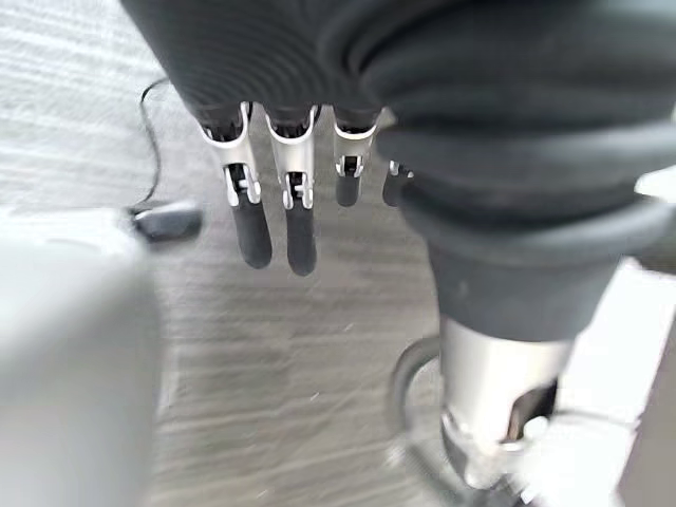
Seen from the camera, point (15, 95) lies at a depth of 18.0in.
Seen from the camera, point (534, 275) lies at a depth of 2.5in.
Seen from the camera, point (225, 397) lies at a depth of 25.9in.
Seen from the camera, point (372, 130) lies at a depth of 5.2in.
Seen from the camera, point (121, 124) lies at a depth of 20.4in.
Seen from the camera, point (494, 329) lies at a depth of 2.8in.
